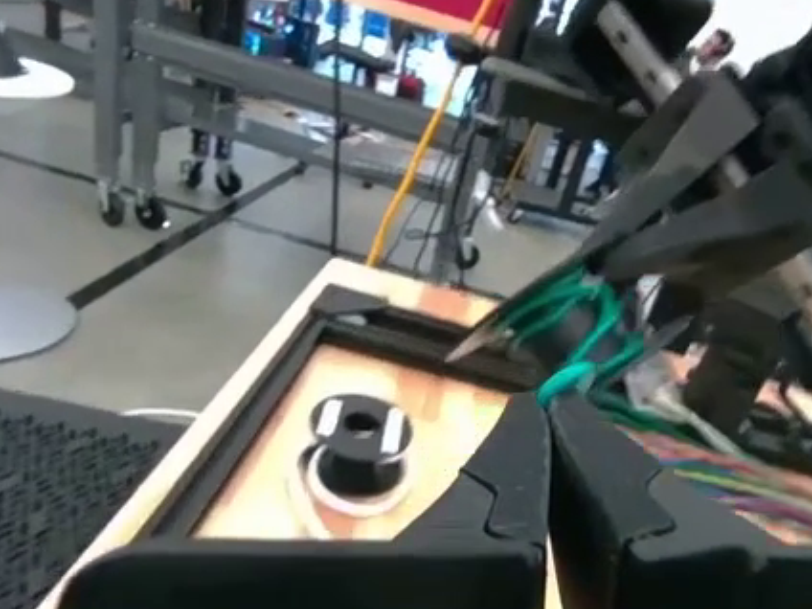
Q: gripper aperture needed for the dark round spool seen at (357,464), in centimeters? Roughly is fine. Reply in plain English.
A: The real-world width of the dark round spool seen at (357,464) is close to 5 centimeters.
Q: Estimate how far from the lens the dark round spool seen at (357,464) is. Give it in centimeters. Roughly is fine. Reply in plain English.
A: The range from the camera to the dark round spool seen at (357,464) is 41 centimeters.
